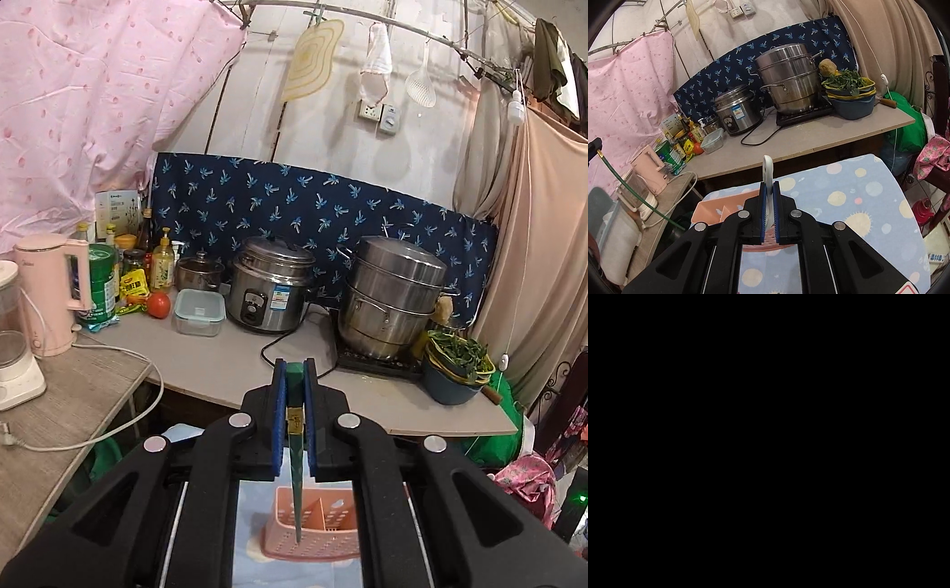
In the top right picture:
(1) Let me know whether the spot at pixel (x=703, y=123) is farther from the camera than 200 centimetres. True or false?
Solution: false
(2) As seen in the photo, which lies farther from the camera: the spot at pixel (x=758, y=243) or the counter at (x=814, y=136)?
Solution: the counter at (x=814, y=136)
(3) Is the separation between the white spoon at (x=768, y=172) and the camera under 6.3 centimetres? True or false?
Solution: false
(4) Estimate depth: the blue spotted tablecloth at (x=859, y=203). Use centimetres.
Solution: 26.6 centimetres
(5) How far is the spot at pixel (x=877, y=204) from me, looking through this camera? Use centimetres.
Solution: 23.8 centimetres
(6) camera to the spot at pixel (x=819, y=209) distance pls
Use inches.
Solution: 12.1 inches
